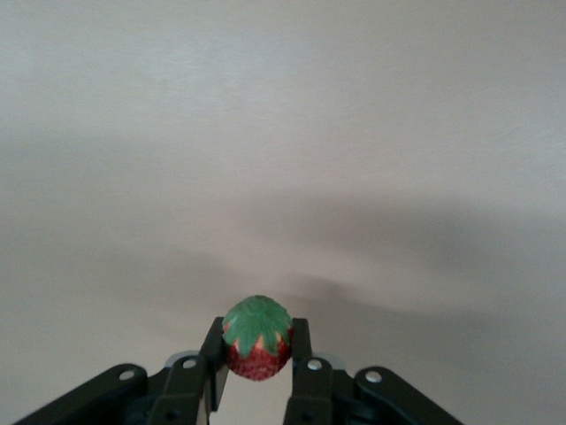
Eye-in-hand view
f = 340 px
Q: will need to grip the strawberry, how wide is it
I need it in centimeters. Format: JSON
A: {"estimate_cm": 2.6}
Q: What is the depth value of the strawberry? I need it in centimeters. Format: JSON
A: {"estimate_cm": 13.0}
